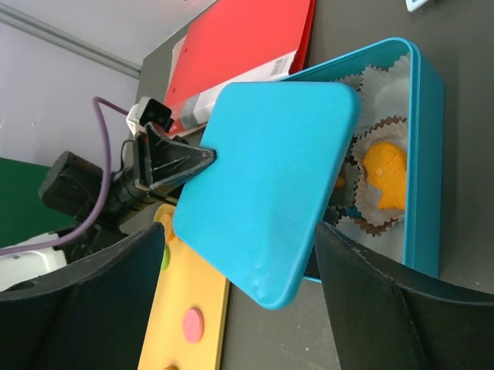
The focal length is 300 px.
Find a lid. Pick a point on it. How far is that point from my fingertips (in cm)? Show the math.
Where the fingertips would meet: pixel (239, 228), depth ≈ 14.9 cm
Lid: pixel (249, 212), depth ≈ 26.8 cm
Ahead = object depth - fingertip depth = 26.8 - 14.9 = 11.9 cm
Right of the fingertips ≈ 0.6 cm
Down from the fingertips ≈ 0.2 cm
Total distance = √(ahead² + right² + down²) = √(11.9² + 0.6² + 0.2²) = 11.9 cm
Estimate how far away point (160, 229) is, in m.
0.142
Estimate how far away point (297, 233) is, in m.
0.227
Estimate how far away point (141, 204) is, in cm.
39.6
